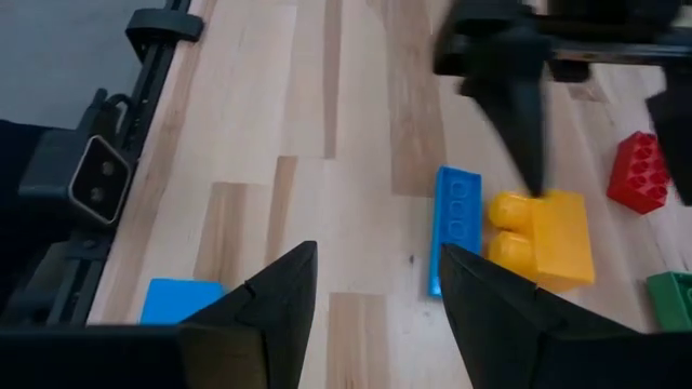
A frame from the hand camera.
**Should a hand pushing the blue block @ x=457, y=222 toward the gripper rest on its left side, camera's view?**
no

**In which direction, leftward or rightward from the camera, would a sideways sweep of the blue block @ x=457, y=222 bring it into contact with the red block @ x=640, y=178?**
rightward

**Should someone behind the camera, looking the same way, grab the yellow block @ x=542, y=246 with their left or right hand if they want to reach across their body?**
left

